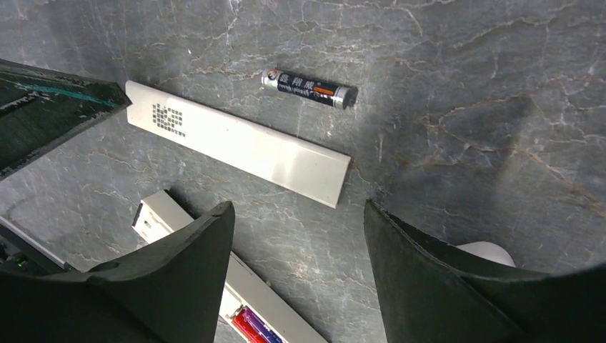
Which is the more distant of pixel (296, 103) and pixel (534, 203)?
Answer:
pixel (296, 103)
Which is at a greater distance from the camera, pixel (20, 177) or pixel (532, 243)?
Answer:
pixel (20, 177)
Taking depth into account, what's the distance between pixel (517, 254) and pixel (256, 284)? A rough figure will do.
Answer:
0.14 m
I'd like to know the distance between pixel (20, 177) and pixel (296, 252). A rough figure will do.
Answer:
0.32 m
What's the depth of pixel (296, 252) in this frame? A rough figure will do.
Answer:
0.18 m
